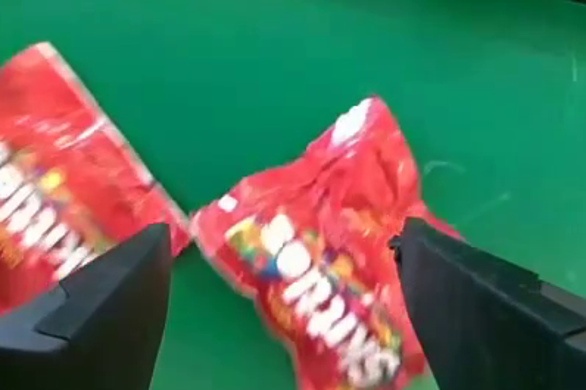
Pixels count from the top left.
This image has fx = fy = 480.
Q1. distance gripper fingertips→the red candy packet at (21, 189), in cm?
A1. About 9.2 cm

